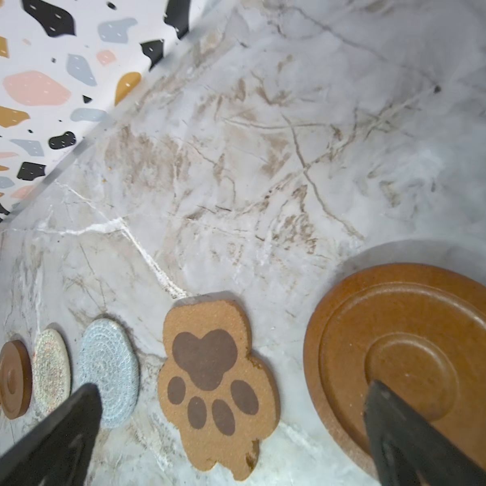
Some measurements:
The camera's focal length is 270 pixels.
### Distance, please: fingertips to the paw coaster near (218, 397). Answer in a sentence.
The distance from the fingertips to the paw coaster near (218, 397) is 13.1 cm.

